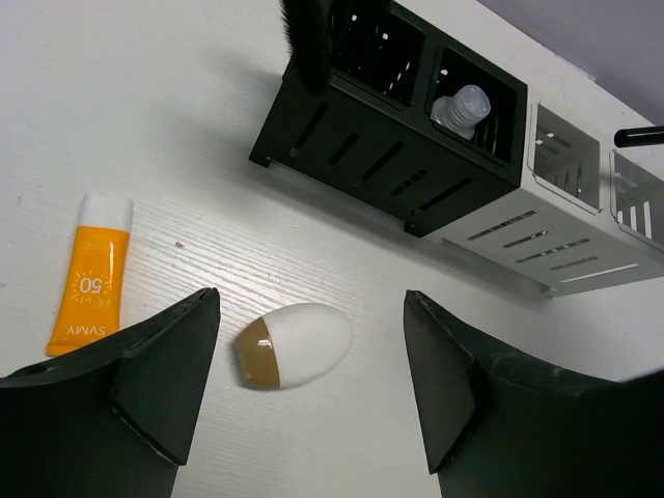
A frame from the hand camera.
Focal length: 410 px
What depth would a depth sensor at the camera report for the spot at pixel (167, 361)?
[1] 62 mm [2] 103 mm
2
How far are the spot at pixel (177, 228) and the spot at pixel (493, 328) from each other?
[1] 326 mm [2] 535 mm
1
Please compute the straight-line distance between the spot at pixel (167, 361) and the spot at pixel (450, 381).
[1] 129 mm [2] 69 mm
2
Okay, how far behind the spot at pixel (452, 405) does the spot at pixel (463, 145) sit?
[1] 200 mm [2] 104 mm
1
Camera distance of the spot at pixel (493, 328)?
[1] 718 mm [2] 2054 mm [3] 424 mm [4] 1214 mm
3
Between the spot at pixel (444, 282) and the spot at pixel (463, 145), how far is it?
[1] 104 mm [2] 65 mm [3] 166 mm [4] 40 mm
3
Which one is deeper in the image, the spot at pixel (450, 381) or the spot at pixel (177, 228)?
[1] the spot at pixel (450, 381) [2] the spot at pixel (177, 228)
2
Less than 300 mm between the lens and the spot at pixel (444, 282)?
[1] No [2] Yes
1
